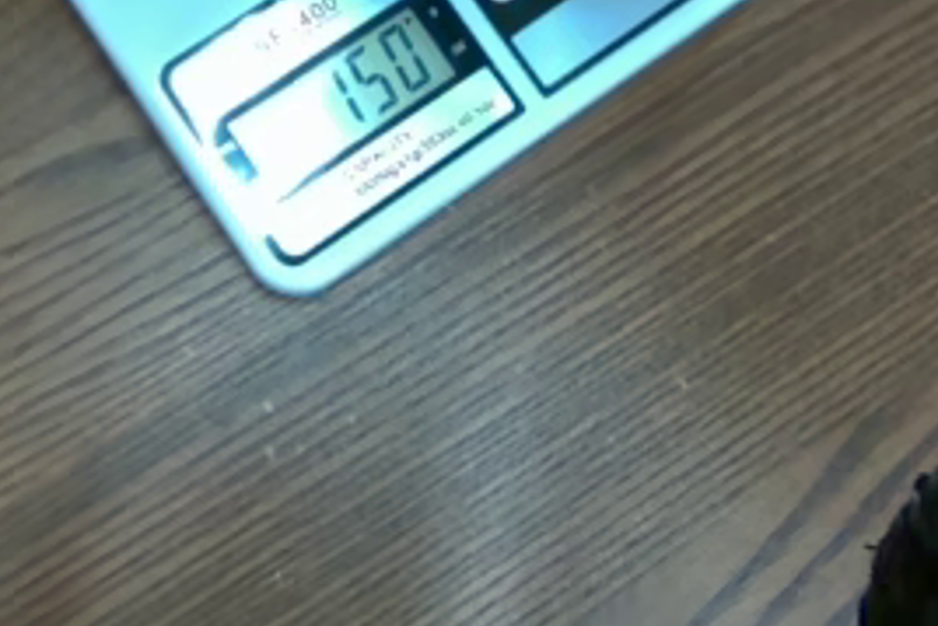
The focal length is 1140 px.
1. Tell me how wide the display near (386, 68) is. I need it in mm. Roughly is fine.
20 millimeters, roughly.
2. Could you tell me how long the display near (386, 68) is in the real world? I need it in mm. Roughly is fine.
I'd say 51 millimeters.
3. how far away is the display near (386, 68) from the camera in this shot
I need it in mm. Roughly is fine.
Around 268 millimeters.
